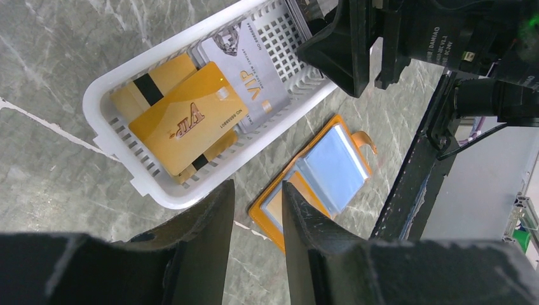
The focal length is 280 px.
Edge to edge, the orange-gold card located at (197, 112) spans 0.053m.
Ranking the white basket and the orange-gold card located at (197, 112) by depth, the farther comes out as the white basket.
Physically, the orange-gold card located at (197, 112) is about 0.085m in length.
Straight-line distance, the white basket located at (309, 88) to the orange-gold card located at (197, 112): 0.117m.
